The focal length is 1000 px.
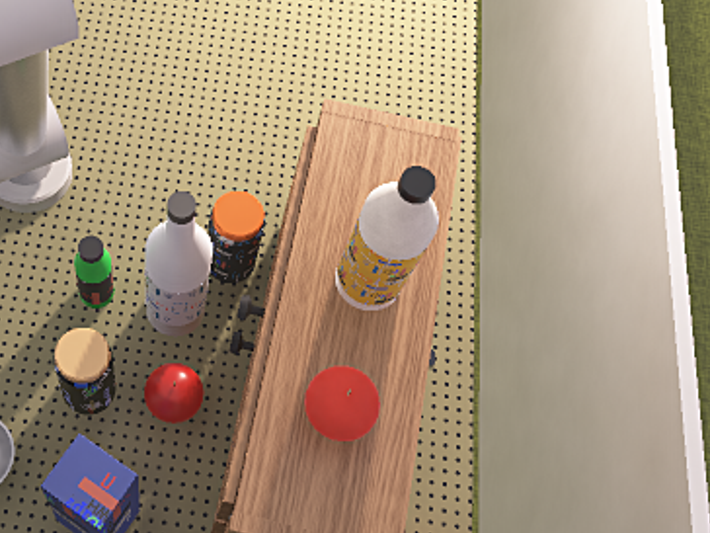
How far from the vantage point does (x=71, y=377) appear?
42.18 inches

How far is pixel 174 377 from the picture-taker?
3.849ft

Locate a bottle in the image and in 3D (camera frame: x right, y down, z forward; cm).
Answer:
(94, 272), at (-30.7, 0.8, 115.6)

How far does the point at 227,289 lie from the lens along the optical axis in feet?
4.261

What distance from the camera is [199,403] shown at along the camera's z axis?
119.0 cm

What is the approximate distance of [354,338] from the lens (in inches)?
40.54

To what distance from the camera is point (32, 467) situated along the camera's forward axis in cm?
116.3

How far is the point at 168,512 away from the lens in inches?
46.30

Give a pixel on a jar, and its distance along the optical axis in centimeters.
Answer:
(235, 235), 117.2 centimeters

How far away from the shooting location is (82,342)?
1088 millimetres
